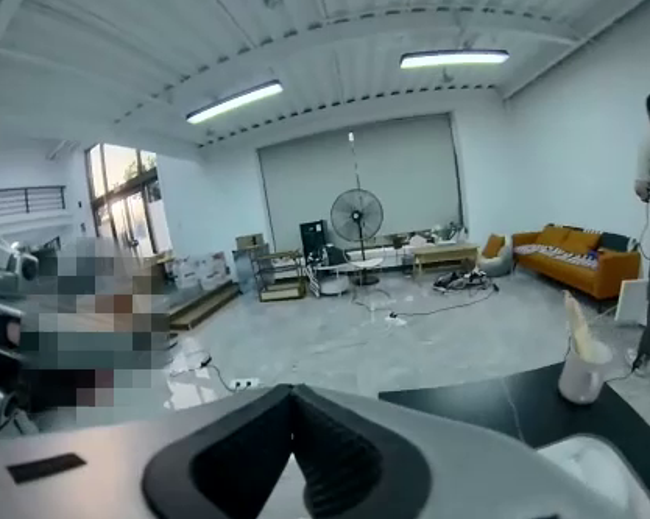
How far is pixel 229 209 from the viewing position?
14.243ft

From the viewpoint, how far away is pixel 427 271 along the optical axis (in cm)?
380.6

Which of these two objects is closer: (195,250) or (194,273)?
(194,273)

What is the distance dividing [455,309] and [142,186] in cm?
685.9

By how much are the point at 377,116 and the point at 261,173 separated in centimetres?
234.0

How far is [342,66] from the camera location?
2460 mm

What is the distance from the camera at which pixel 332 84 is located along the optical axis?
2902 millimetres

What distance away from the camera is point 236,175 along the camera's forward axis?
164.45 inches

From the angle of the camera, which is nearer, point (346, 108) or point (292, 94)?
point (292, 94)

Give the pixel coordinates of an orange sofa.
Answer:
(577, 259)

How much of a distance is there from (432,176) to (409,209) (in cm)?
70.3

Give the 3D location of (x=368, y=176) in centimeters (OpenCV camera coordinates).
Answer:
(78.9, -145.6, 406.7)

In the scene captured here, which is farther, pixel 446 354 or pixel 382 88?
pixel 382 88

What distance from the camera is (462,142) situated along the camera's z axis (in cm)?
345.9

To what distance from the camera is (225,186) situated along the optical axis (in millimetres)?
4250

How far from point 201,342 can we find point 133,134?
10.031 feet

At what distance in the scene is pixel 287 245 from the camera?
4533 mm

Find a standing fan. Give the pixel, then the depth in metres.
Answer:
[354,214], 3.602 metres

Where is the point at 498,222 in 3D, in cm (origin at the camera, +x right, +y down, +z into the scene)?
(289.9, -63.2, 354.3)
